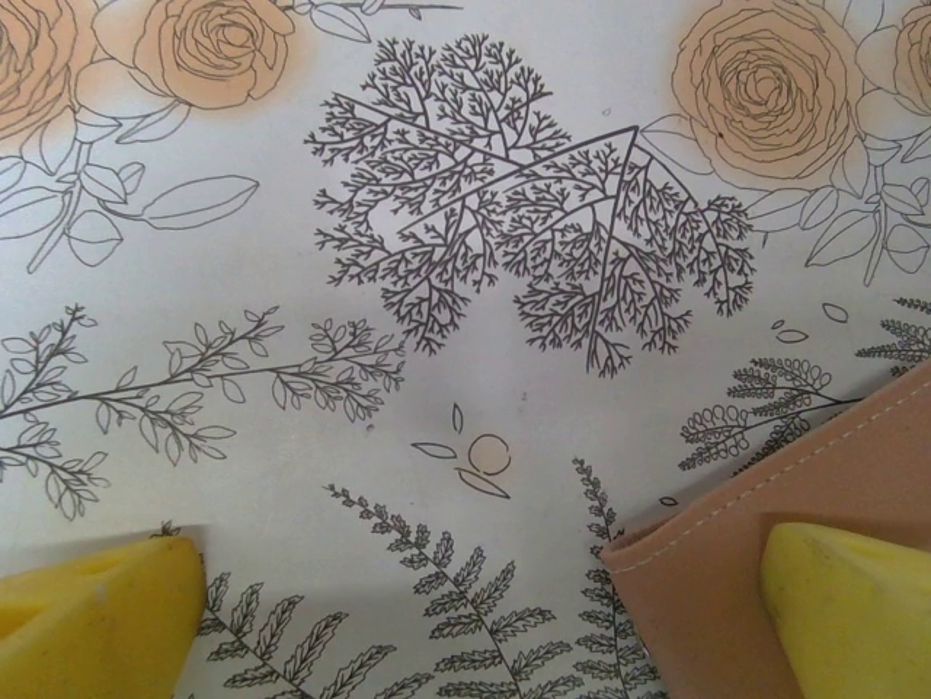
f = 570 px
- TCP lateral offset to the wallet (mm; positive means left): -63
- remaining stroke from the fingertips to the wallet (mm): 6
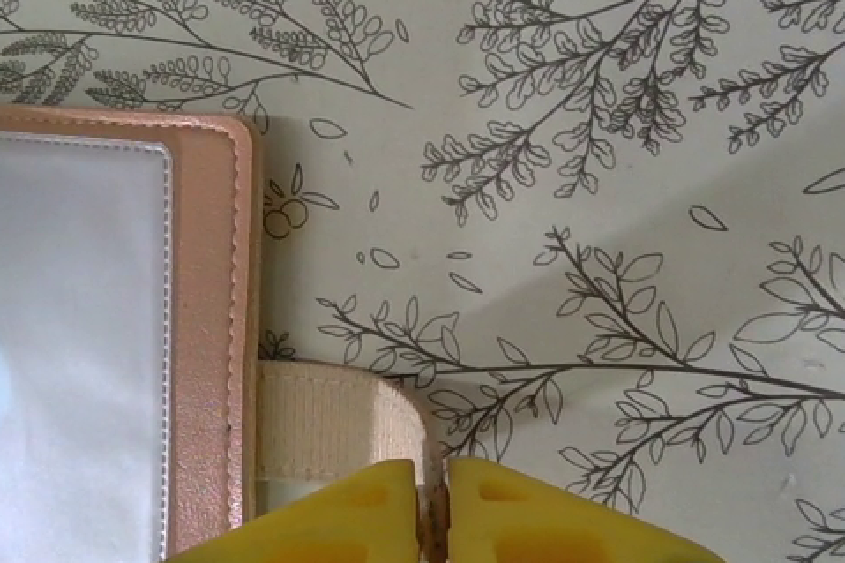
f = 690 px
- TCP lateral offset to the wallet at <71, 251> (mm; use signs: + is left): 62
- remaining stroke from the fingertips to the wallet at <71, 251> (mm): 37
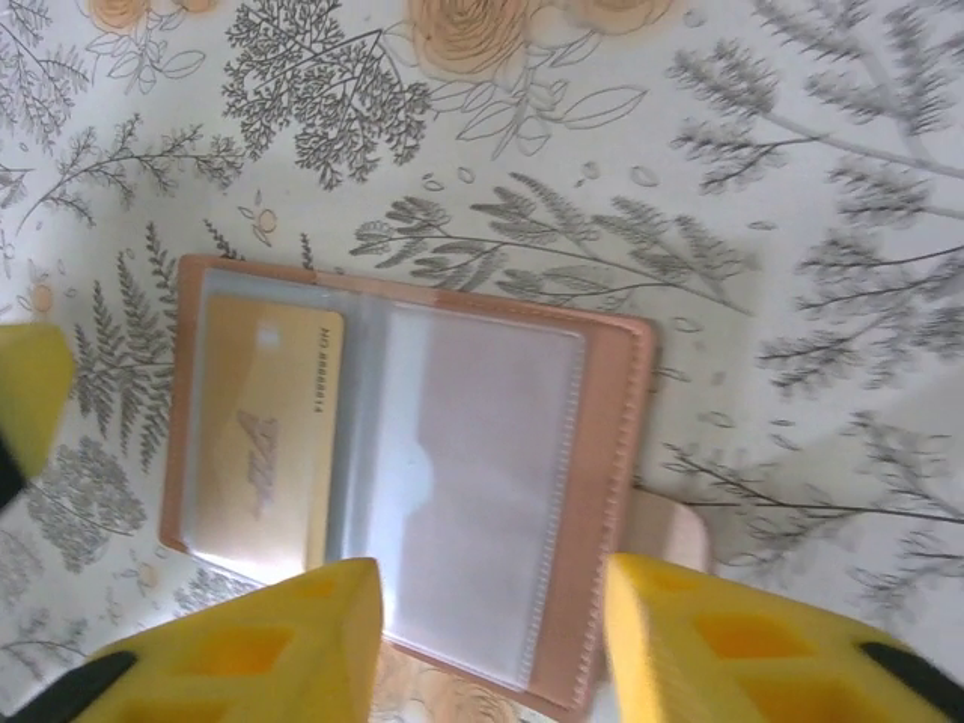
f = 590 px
- TCP lateral offset to the tan credit card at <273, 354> (mm; use signs: + is left): 66
- remaining stroke from the fingertips to the tan credit card (mm): 96
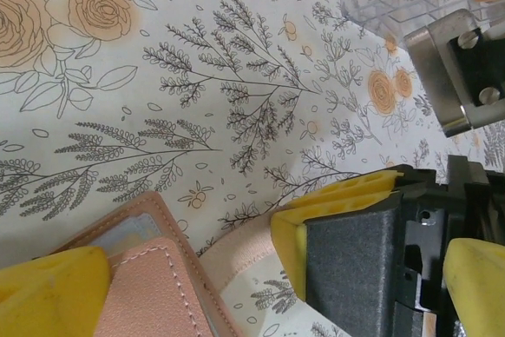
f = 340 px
- TCP lateral offset to the wallet at <163, 300> (mm; count left as positive): 35
